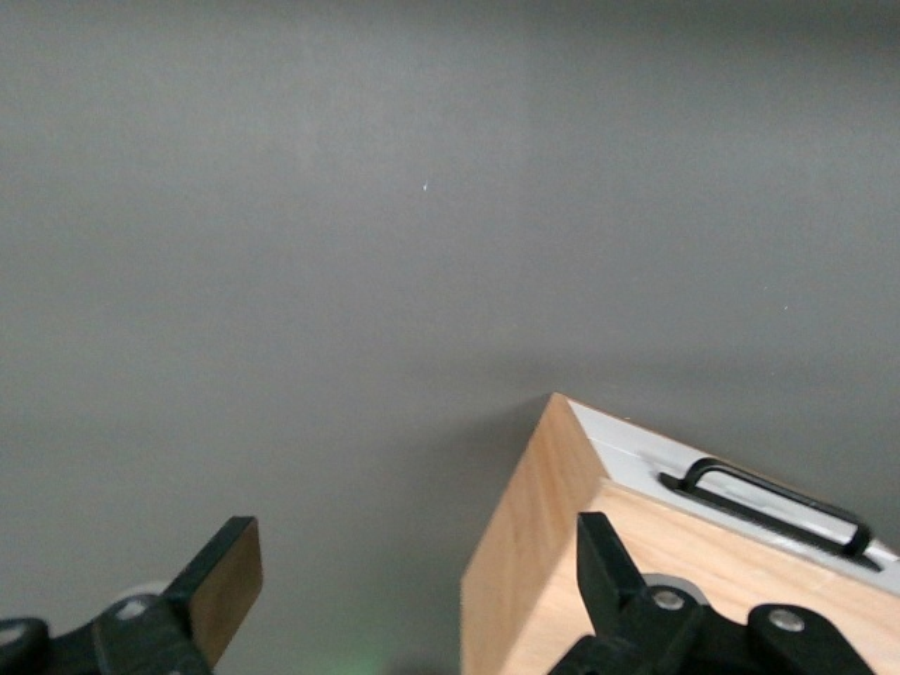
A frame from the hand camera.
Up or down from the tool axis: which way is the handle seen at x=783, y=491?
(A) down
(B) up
(A) down
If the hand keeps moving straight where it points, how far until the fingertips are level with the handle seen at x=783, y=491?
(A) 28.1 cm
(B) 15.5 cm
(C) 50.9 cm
(A) 28.1 cm
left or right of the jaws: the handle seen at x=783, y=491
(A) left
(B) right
(B) right
